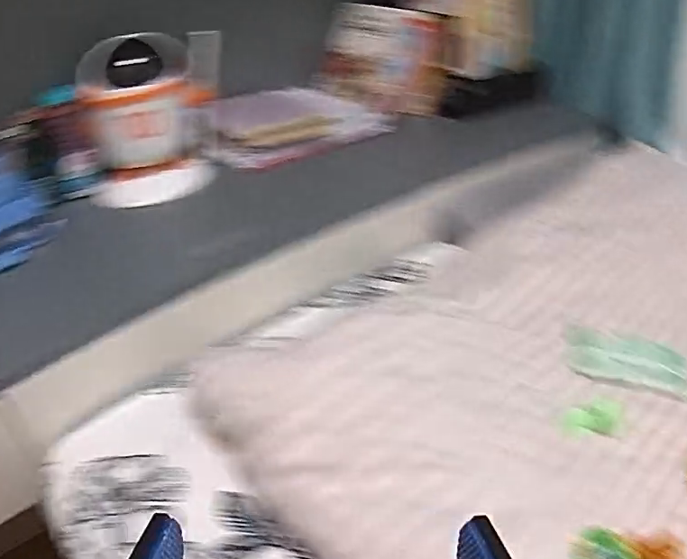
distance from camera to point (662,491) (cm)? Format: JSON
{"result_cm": 44}
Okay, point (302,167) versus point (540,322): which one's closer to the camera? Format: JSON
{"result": "point (540,322)"}
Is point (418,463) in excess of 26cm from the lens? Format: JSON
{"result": true}
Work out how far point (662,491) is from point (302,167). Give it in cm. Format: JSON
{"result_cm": 68}
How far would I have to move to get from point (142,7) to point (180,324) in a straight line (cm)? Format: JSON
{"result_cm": 56}
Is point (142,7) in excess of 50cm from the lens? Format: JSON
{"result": true}
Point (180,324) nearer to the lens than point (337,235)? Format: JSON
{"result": true}
